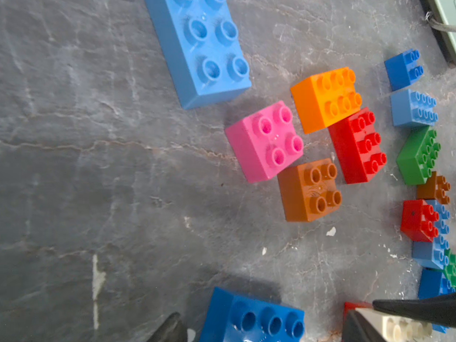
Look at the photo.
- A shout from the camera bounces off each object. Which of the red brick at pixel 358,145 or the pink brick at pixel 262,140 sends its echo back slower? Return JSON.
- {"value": "the red brick"}
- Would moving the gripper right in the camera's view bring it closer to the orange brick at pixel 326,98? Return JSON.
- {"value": "yes"}
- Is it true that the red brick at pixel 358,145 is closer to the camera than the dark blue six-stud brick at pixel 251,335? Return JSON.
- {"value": "no"}
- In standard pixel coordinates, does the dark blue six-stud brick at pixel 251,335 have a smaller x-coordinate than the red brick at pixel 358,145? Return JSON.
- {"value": "yes"}
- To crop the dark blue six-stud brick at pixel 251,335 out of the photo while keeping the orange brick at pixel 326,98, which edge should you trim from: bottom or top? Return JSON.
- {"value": "bottom"}
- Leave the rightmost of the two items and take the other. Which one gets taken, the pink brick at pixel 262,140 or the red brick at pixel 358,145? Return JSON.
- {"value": "the pink brick"}
